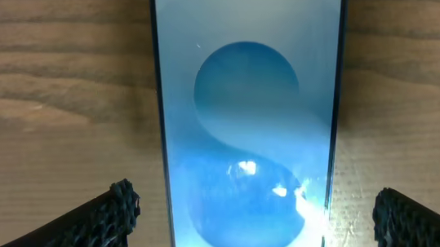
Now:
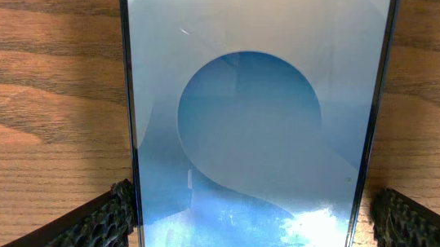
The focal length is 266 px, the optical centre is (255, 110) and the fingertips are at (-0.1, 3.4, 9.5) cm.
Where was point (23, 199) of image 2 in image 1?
[76, 169]
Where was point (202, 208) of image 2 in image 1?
[215, 164]
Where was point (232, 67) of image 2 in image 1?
[233, 54]
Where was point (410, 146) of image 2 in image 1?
[370, 110]
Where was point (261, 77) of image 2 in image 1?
[254, 60]
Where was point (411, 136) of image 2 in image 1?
[370, 102]
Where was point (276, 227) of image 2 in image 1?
[273, 174]
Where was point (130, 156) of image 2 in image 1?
[159, 128]
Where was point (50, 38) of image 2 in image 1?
[98, 42]
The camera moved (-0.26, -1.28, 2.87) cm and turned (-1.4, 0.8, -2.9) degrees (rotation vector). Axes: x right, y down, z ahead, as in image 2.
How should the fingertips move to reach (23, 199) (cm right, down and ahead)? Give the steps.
Same point in image 1: (76, 169)
Lens distortion: small
With the camera's turn undone = (76, 169) rotated by (1.4, -0.8, 2.9) degrees = (69, 154)
Disparity in x = 69 - 23 = 46 px
Pixels from centre = 69 - 255 = -186 px
Depth = (focal length × move right - pixels from centre × move ahead) / disparity = (266 × (-0.26) - (-186) × 2.87) / 46 = (-69.16 - (-533.82)) / 46 = 464.66 / 46 = 10.1 cm
Right of the camera = (x - centre x) × depth / focal length = (23 - 255) × 10.1 / 266 = -8.8 cm
Down from the camera = (y - centre y) × depth / focal length = (199 - 110) × 10.1 / 266 = 3.4 cm
Offset = (right, down, depth) - fingertips = (-8.8, 3.4, 10.1) - (-0.1, 3.4, 9.5) = (-8.7, 0.0, 0.6) cm
Between the fingers? no
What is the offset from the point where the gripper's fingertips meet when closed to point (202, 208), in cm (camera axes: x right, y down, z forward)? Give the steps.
Same point in image 1: (215, 164)
Lens distortion: small
With the camera's turn undone = (215, 164) rotated by (1.4, -0.8, 2.9) degrees = (209, 155)
Disparity in y = 155 - 208 = -53 px
Pixels from centre = 155 - 110 = 45 px
Depth = (focal length × move down - pixels from centre × move ahead) / disparity = (266 × (-1.28) - 45 × 2.87) / (-53) = (-340.48 - 129.15) / (-53) = -469.63 / (-53) = 8.9 cm
Right of the camera = (x - centre x) × depth / focal length = (202 - 255) × 8.9 / 266 = -1.8 cm
Down from the camera = (y - centre y) × depth / focal length = (208 - 110) × 8.9 / 266 = 3.3 cm
Offset = (right, down, depth) - fingertips = (-1.8, 3.3, 8.9) - (-0.1, 3.4, 9.5) = (-1.7, -0.1, -0.6) cm
Between the fingers? yes
